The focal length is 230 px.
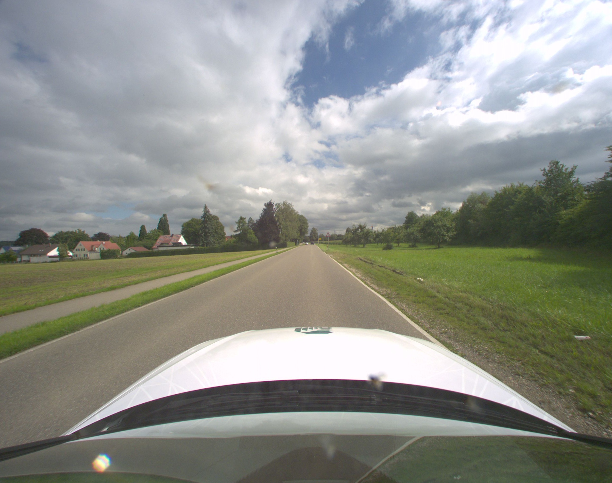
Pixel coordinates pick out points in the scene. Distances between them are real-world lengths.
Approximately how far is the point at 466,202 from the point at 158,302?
208ft

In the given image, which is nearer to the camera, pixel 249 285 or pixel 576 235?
pixel 249 285

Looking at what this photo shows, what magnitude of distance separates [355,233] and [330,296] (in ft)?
184

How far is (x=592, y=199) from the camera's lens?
58.0ft

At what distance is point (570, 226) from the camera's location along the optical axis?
2334cm

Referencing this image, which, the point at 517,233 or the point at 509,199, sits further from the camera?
the point at 509,199

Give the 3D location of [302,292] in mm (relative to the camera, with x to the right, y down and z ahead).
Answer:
(-231, 1556, 6960)

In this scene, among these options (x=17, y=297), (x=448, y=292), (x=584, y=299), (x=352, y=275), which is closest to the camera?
(x=584, y=299)

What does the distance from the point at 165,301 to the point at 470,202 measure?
201 ft

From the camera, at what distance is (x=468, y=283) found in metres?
6.94

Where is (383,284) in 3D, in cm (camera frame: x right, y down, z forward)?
(259, 154, 813)

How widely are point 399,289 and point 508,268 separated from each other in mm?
5808

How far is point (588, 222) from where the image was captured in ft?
61.8

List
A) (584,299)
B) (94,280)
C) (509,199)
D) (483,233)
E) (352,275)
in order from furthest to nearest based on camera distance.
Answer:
1. (483,233)
2. (509,199)
3. (94,280)
4. (352,275)
5. (584,299)

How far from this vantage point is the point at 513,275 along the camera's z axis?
297 inches

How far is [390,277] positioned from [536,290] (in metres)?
4.41

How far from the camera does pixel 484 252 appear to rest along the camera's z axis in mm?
23660

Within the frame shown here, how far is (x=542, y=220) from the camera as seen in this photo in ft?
97.2

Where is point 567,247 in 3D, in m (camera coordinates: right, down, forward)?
(26.96, 0.73, 24.02)

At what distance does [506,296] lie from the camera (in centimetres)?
517

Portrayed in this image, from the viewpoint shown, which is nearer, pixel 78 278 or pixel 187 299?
pixel 187 299

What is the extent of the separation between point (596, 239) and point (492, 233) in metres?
31.2

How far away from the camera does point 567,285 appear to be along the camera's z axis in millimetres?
5918
